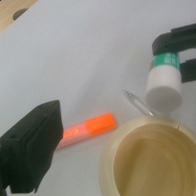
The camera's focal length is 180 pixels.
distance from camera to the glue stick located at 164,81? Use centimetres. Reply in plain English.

The glue stick located at 164,81 sits 14.6 cm from the camera.

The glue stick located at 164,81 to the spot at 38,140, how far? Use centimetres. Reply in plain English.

Straight-line distance, the glue stick located at 164,81 to the spot at 38,140: 11.2 cm.

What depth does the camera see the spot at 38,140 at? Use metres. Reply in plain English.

The spot at 38,140 has a depth from the camera of 0.074 m.

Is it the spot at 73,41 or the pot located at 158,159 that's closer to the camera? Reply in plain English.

Of the spot at 73,41 and the pot located at 158,159, the shallower in depth is the pot located at 158,159.

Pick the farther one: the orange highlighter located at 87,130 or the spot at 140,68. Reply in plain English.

Between the orange highlighter located at 87,130 and the spot at 140,68, the more distant from the lens is the spot at 140,68.

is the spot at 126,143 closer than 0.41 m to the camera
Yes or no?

Yes.

